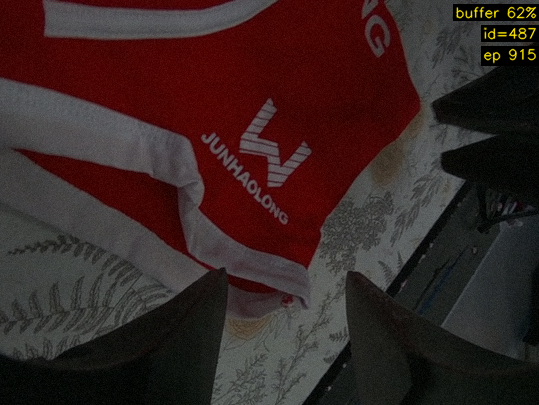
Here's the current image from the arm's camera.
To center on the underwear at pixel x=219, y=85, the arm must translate left.
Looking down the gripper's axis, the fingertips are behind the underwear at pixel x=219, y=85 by 77 mm.
